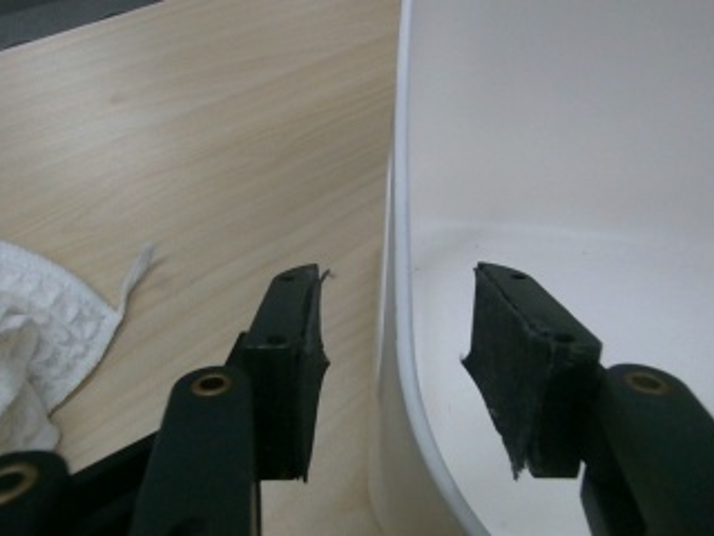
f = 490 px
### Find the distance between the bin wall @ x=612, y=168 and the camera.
0.244 m.

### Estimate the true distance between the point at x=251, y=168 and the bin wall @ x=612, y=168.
0.194 m.

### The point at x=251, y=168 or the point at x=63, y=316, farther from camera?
The point at x=251, y=168.

